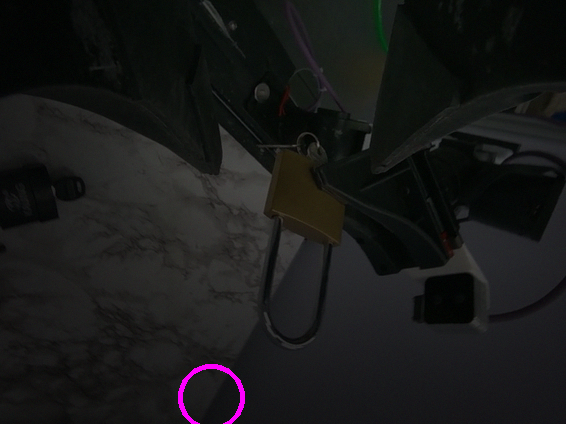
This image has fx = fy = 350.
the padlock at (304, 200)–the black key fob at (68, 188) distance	11 in
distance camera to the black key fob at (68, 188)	14 in
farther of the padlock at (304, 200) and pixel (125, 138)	Pixel (125, 138)
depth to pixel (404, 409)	23 in
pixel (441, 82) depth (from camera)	3 in
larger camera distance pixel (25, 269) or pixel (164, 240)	Pixel (164, 240)
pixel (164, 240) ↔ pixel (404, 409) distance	19 in
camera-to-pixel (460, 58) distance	3 in
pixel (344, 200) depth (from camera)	9 in
